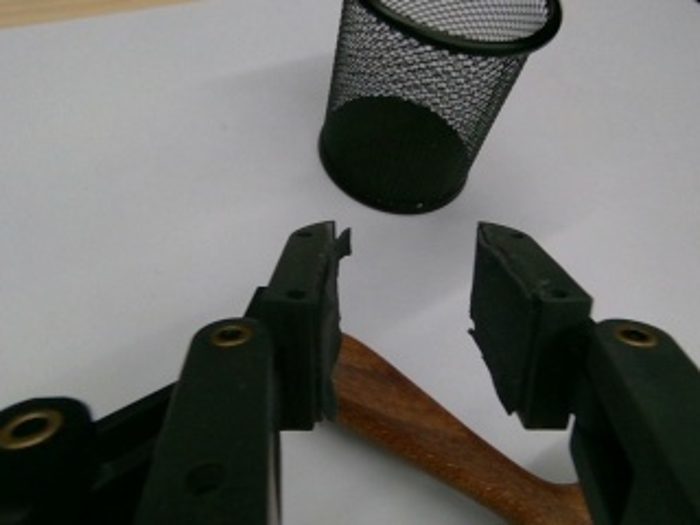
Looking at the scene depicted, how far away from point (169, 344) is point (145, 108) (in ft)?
0.437

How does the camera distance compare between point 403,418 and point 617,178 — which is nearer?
point 403,418

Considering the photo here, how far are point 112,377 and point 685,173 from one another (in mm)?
341

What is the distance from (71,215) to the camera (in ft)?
0.689

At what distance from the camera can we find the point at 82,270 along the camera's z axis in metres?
0.197

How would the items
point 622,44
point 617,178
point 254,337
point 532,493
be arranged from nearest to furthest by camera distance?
1. point 254,337
2. point 532,493
3. point 617,178
4. point 622,44

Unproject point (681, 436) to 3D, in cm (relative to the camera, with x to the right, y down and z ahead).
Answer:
(3.9, 2.0, 5.3)

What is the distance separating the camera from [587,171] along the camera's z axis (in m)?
0.281

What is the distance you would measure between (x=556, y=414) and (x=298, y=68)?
258mm

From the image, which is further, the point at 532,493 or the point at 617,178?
the point at 617,178

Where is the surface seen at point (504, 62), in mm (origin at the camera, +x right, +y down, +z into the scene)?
(56, -73, 169)

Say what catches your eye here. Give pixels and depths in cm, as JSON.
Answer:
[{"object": "handle", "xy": [427, 432], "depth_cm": 15.8}]

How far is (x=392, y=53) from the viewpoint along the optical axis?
0.560ft

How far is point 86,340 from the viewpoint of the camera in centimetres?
18.3

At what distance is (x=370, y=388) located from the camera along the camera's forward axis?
165 mm

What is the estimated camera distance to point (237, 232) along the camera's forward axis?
21.9cm

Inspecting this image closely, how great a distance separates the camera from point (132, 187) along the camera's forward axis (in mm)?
223

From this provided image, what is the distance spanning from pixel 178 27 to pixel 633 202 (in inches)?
11.49
